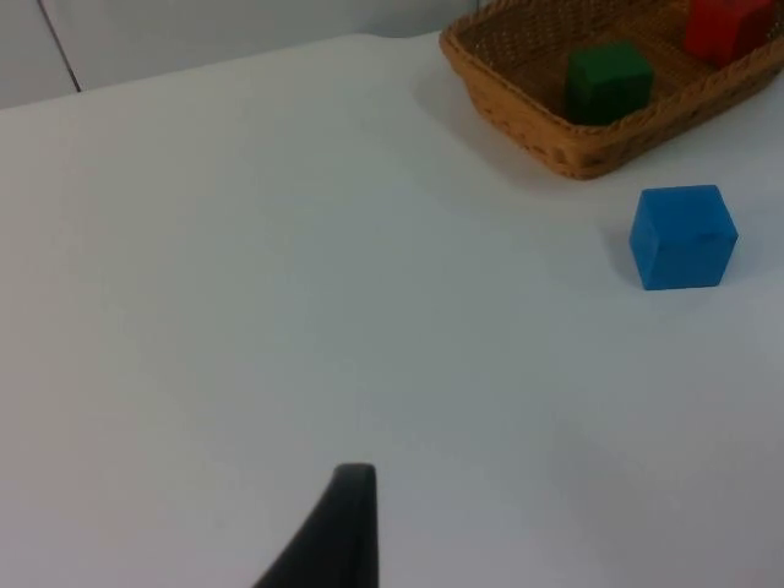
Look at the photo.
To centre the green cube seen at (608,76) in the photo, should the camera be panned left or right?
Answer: right
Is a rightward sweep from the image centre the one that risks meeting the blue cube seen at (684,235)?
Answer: yes
